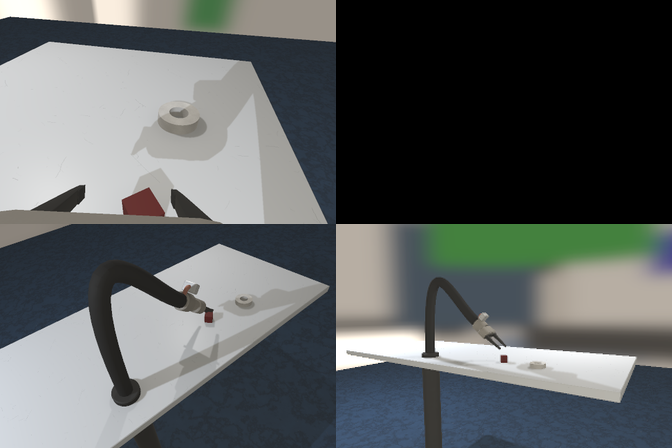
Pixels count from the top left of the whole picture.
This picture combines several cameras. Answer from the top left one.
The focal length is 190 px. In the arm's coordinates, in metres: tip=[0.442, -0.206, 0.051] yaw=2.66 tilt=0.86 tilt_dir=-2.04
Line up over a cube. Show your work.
Cube: pixel (142, 204)
Going straight down, the gripper lands at: (129, 213)
Gap right in the picture ≈ 0.012 m
Gap up in the picture ≈ 0.010 m
Picture right, in the arm's axes = (cos(yaw), sin(yaw)) = (cos(2.66), sin(2.66)) = (-0.886, 0.463)
Picture up, in the arm's axes = (-sin(yaw), cos(yaw)) = (-0.463, -0.886)
Move = gap right × picture right + gap up × picture up = 0.012 × (-0.886, 0.463) + 0.010 × (-0.463, -0.886) = (-0.015, -0.003) m
Target = tip + move = (0.442, -0.206) + (-0.015, -0.003) = (0.427, -0.209) m
Length of the move = √((-0.015)² + (-0.003)²) = 0.015 m
Lined up before moving (within 0.02 m)? 0.015 < 0.02, so yes
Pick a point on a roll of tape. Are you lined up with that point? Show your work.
Roll of tape: pixel (178, 123)
Going straight down, the gripper lands at: (129, 213)
Gap right in the picture ≈ 0.062 m
Gap up in the picture ≈ 0.151 m
Picture right, in the arm's axes = (cos(yaw), sin(yaw)) = (cos(2.66), sin(2.66)) = (-0.886, 0.463)
Picture up, in the arm's axes = (-sin(yaw), cos(yaw)) = (-0.463, -0.886)
Move = gap right × picture right + gap up × picture up = 0.062 × (-0.886, 0.463) + 0.151 × (-0.463, -0.886) = (-0.125, -0.105) m
Target = tip + move = (0.442, -0.206) + (-0.125, -0.105) = (0.317, -0.311) m
Length of the move = √((-0.125)² + (-0.105)²) = 0.163 m
Lined up (within 0.02 m)? 0.163 ≥ 0.02, so no
